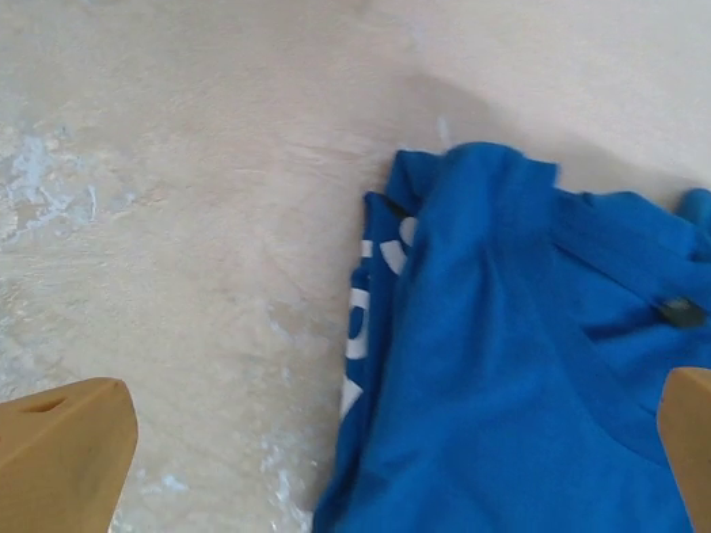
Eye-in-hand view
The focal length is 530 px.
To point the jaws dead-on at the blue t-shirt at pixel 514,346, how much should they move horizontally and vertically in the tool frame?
4.5 centimetres to the right, 5.8 centimetres down
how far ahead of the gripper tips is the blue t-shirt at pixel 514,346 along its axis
8.0 centimetres
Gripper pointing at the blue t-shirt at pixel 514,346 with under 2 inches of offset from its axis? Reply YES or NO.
NO
